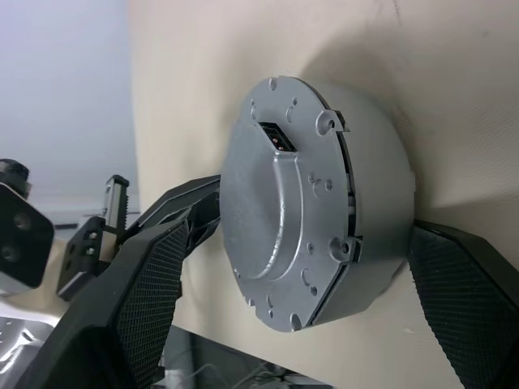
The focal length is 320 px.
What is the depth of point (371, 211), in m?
0.08
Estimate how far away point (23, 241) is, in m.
0.14
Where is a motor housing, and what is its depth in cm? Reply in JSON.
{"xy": [380, 195], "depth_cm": 8.4}
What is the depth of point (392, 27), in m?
0.10
